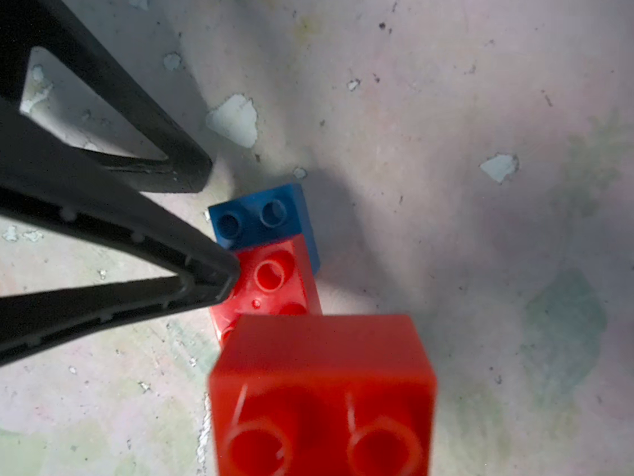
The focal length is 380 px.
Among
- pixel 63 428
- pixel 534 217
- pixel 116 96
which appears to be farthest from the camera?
pixel 63 428

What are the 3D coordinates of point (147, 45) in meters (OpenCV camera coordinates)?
(-0.067, -0.070, 0.152)

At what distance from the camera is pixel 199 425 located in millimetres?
170

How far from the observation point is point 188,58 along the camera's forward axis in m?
0.15

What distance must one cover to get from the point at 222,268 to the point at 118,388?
113 millimetres

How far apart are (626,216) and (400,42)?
0.10 m

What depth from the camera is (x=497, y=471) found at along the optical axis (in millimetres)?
155

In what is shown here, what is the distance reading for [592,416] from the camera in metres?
0.15

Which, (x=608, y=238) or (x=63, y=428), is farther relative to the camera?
(x=63, y=428)

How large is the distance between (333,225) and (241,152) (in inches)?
1.81

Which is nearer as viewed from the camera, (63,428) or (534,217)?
(534,217)

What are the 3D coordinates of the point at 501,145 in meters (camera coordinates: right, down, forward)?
(0.068, -0.031, 0.141)

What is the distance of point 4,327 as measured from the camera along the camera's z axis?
0.263 ft

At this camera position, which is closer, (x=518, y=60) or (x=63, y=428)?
(x=518, y=60)

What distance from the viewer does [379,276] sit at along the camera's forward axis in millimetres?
152

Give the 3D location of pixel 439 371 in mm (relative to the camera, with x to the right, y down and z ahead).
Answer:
(50, 51, 153)

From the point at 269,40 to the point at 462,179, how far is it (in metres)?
0.09

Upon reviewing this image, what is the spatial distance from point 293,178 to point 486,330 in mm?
94

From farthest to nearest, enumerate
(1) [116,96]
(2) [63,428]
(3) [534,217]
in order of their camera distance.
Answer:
(2) [63,428] > (3) [534,217] > (1) [116,96]

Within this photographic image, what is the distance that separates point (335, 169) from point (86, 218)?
9.4cm

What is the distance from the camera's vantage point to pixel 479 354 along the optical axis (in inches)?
5.93

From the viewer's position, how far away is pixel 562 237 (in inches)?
5.59

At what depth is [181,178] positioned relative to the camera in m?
0.14
